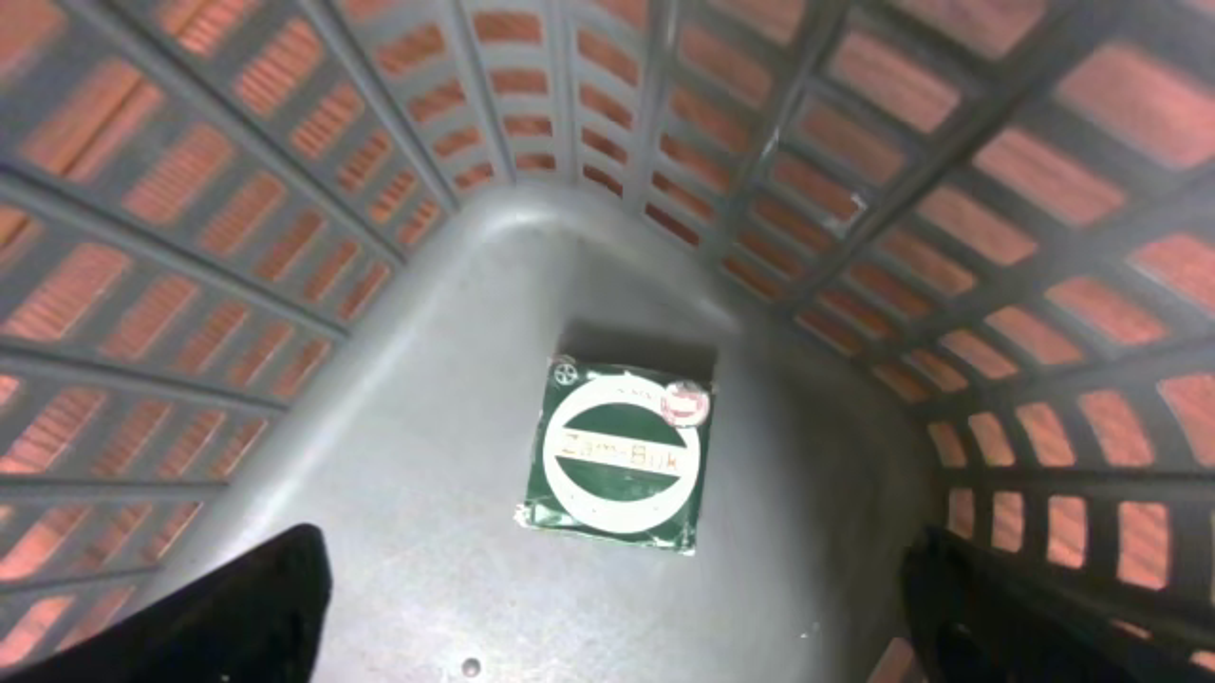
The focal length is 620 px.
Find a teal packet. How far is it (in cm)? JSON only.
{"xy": [627, 416], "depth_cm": 22.3}
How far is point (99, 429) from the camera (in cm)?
16.7
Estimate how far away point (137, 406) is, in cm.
17.2
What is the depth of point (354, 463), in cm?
24.1
